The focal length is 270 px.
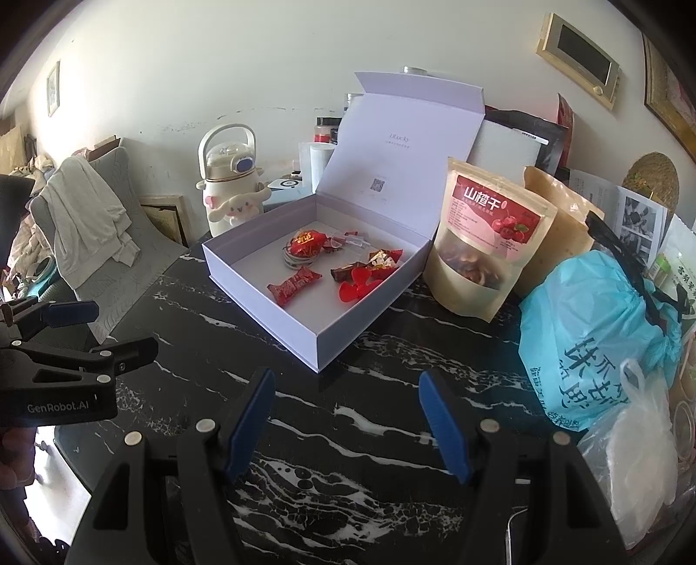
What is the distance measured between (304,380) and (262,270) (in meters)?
0.184

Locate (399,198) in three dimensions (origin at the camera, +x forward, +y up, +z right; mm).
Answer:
(365, 149, 78)

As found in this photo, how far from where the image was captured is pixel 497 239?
0.257 m

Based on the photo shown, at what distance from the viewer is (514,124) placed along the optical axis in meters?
0.310

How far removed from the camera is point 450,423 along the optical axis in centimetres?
7.8

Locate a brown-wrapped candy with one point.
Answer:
[345, 271]

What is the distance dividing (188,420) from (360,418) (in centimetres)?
16.9

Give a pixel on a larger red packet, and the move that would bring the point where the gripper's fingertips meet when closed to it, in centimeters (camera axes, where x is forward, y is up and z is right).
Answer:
(306, 244), offset (21.5, 11.1, -5.3)

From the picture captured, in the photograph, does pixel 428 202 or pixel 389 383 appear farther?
pixel 428 202

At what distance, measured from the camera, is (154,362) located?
9.81 inches

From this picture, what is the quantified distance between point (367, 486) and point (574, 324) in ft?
0.763

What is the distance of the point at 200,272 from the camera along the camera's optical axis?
1.196ft

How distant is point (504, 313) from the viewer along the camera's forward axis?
338mm

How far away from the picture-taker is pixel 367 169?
0.387 meters

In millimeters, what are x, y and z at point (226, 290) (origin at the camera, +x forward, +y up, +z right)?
(333, 13, -160)

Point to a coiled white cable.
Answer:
[293, 260]

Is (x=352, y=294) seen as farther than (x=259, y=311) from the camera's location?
Yes

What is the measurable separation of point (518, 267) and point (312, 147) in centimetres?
40.2

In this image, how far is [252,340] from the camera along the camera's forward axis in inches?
11.25
